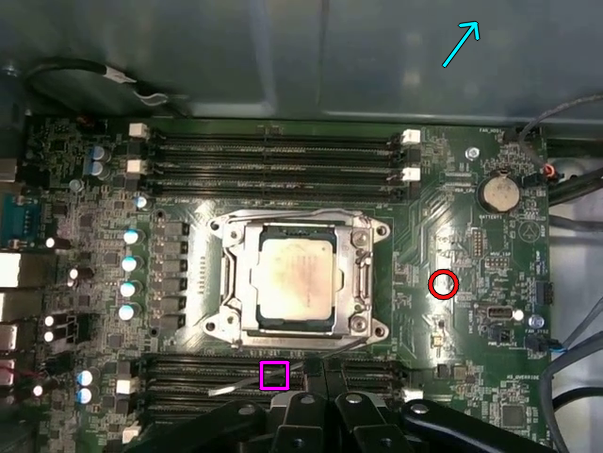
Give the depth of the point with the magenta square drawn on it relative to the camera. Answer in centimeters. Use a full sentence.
Seen from the camera, the point with the magenta square drawn on it lies at a depth of 20.4 centimetres.
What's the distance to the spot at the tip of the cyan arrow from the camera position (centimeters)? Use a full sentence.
Seen from the camera, the spot at the tip of the cyan arrow lies at a depth of 12.8 centimetres.
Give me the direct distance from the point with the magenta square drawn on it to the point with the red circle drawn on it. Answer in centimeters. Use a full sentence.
The point with the magenta square drawn on it and the point with the red circle drawn on it sit about 10.6 centimetres from each other.
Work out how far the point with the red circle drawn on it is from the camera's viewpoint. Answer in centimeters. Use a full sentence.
The point with the red circle drawn on it appears at a camera distance of 20.9 centimetres.
